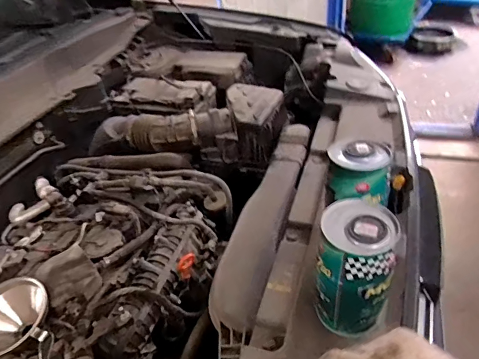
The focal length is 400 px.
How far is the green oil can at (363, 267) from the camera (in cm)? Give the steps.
Edges: (363, 199), (350, 337)
Physical size ≈ 18.2 cm
Size in pixels = √((363 − 350)² + (337 − 199)²) = 139 px
Depth = focal length × physical size ÷ size in pixels = 400 × 18.2 ÷ 139 = 52.4 cm
